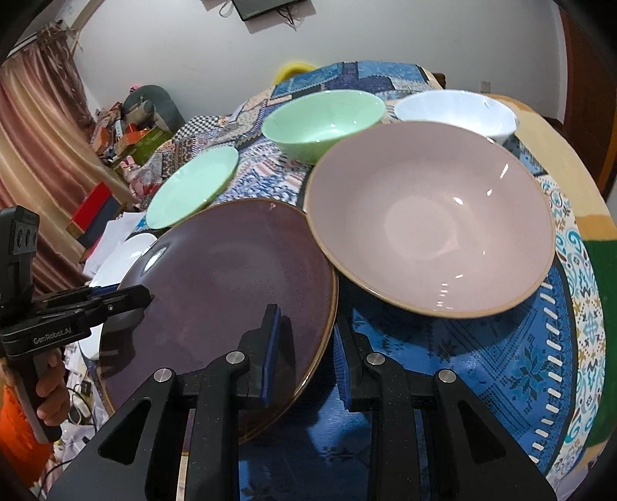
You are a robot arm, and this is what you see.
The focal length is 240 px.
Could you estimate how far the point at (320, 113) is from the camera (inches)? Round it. Around 11 inches.
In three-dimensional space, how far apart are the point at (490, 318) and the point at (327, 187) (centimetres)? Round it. Roughly 13 centimetres.
